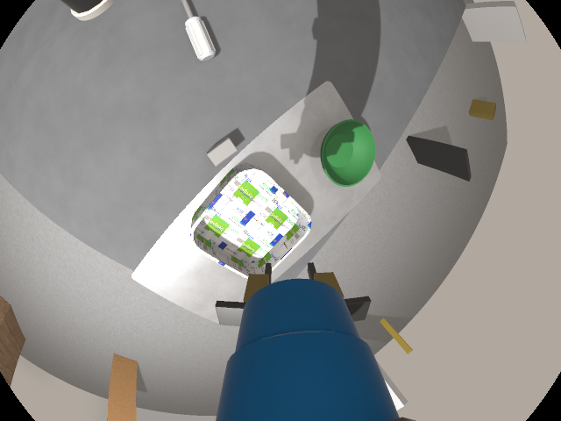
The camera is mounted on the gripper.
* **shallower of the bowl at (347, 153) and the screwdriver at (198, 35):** screwdriver
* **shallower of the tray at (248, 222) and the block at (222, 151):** block
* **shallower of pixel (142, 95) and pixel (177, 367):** pixel (142, 95)
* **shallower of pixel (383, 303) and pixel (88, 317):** pixel (88, 317)
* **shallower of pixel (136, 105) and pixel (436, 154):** pixel (136, 105)
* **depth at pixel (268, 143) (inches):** 11.4
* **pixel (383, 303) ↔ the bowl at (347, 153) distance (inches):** 94.6
